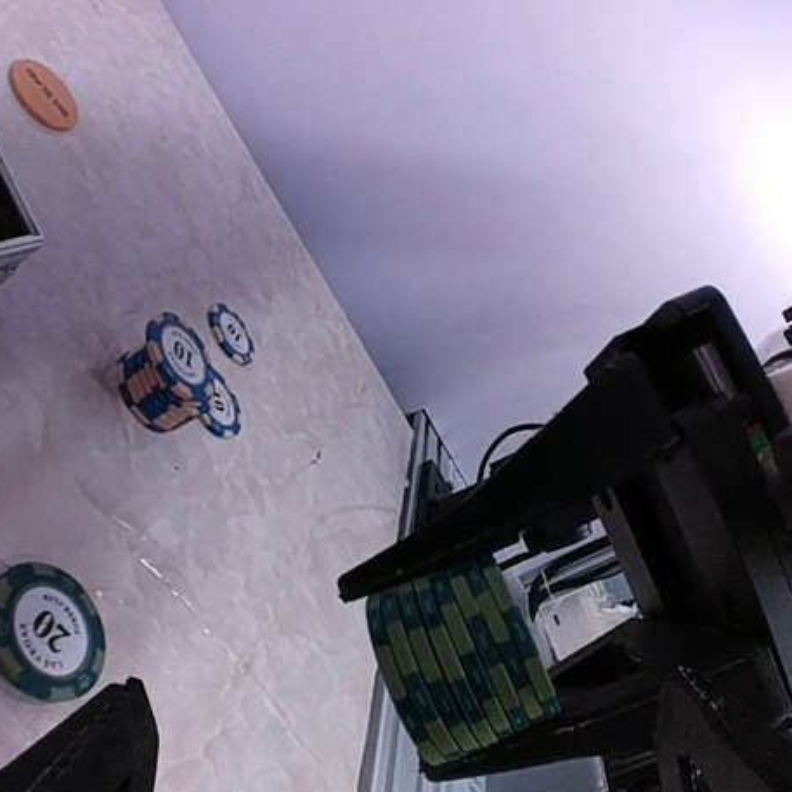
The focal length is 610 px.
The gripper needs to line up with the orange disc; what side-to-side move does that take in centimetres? The off-center distance of the orange disc from the gripper centerline is 18.2 centimetres left.
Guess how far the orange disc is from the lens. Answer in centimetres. From the look of it, the orange disc is 24.6 centimetres from the camera.
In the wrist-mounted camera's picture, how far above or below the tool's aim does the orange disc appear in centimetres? From the hand camera's perspective, the orange disc is offset from the gripper centerline by 12.9 centimetres up.
